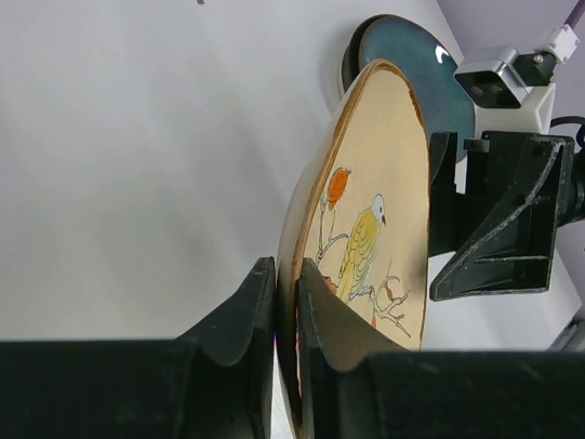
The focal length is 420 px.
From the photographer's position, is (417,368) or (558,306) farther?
(558,306)

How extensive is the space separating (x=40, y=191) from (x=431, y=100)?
50.0cm

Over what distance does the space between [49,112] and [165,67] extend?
0.405 feet

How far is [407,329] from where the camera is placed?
272 mm

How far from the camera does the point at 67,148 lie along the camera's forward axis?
0.353m

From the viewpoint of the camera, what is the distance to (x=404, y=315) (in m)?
0.271

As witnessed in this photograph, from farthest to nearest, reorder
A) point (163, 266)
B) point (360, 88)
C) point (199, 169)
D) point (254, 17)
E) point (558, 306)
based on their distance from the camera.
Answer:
point (558, 306)
point (254, 17)
point (199, 169)
point (163, 266)
point (360, 88)

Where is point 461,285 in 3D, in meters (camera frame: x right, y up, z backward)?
(0.109, -0.043, -0.275)

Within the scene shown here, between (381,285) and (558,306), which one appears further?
(558,306)

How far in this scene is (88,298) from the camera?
0.333 meters

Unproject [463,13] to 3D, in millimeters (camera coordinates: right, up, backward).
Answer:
(299, 361, -736)

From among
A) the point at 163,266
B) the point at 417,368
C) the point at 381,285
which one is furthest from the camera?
the point at 163,266

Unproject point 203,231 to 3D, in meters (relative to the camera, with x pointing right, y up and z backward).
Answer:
(-0.084, -0.012, -0.399)

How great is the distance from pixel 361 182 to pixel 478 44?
66.4cm

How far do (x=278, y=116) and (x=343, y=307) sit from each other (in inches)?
16.13

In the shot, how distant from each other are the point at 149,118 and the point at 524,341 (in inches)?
23.31

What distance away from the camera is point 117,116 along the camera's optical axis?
0.383 m

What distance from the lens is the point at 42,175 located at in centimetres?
33.7

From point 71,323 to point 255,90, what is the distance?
0.992ft

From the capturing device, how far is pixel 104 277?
34.4cm

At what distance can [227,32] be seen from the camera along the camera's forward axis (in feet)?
1.553

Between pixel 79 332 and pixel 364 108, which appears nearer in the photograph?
pixel 364 108

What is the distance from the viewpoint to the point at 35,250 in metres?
0.322
